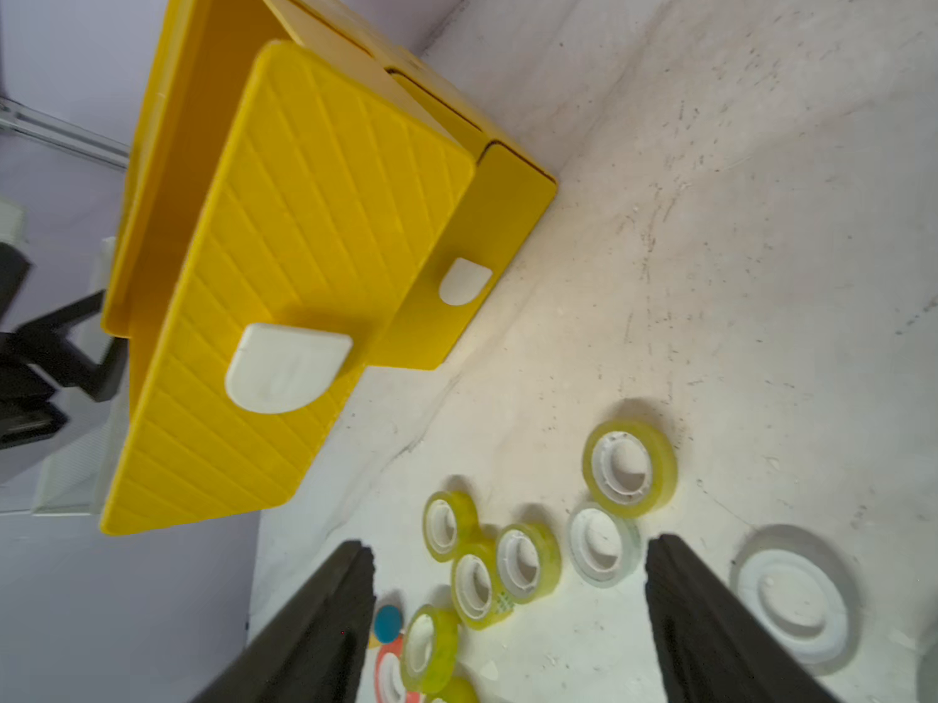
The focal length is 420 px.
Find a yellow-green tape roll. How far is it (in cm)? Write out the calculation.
Location: (627, 449)
Endpoints: (583, 469), (676, 469)
Apparent span = 676 - 583 = 93 px
Physical span: about 5.1 cm
Depth = focal length * physical span / apparent span = 420 * 5.1 / 93 = 23.0 cm
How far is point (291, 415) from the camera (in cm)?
17.3
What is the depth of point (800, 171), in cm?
21.0
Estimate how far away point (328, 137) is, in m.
0.11
